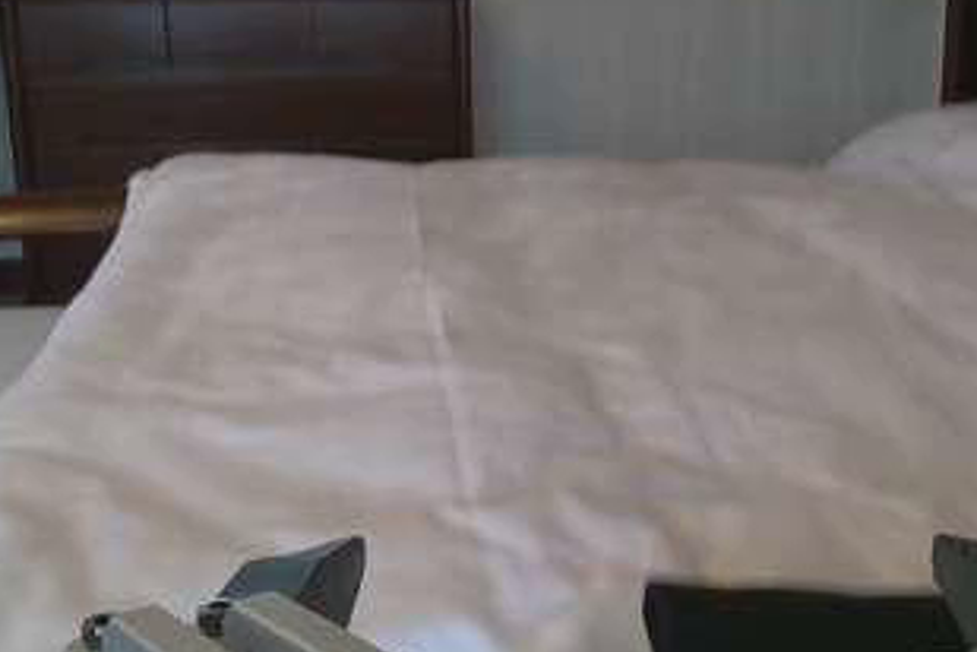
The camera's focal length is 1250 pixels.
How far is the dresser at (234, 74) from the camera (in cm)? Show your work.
Real size ≈ 113.1 cm
Edge pixels: (9, 86), (470, 62)
Size in pixels = sqrt((470 - 9)^2 + (86 - 62)^2) = 462 px
Distance from the camera = focal length * real size / size in pixels = 1250 * 113.1 / 462 = 306.0 cm
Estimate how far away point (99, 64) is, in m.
3.061
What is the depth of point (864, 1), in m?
3.926
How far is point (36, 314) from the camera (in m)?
1.621
